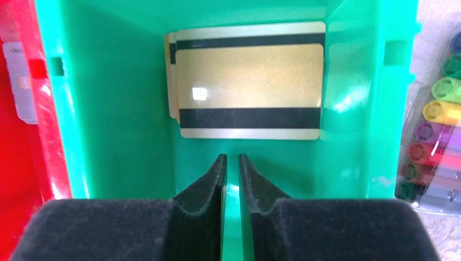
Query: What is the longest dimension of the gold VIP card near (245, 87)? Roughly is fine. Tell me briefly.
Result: The object referred to as the gold VIP card near (245, 87) is roughly 0.09 meters long.
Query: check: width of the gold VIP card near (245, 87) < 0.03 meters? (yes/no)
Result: no
